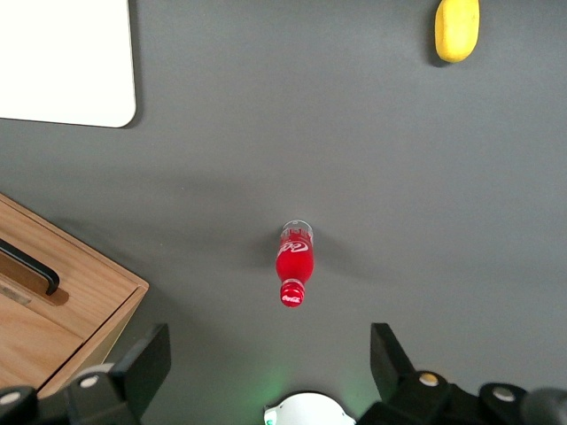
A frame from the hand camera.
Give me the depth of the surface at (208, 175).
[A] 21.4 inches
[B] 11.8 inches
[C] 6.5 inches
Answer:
[A]
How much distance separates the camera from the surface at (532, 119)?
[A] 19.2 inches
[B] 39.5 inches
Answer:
[A]
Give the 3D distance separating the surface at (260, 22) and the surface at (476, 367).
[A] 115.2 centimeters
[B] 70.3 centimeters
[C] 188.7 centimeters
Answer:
[B]
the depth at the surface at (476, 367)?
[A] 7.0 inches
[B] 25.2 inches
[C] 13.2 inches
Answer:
[B]
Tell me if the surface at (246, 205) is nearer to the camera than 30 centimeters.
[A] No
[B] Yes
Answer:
[A]
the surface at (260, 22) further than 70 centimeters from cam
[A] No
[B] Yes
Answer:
[A]
